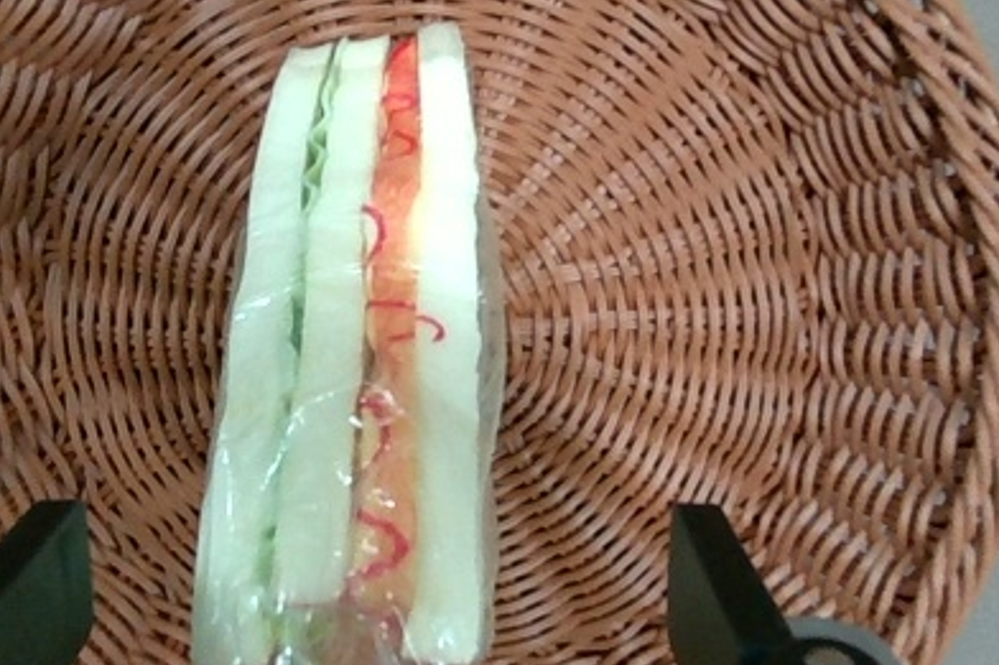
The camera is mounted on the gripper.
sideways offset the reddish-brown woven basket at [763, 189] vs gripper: right: 95 mm
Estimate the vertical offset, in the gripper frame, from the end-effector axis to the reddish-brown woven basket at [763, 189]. up: 38 mm
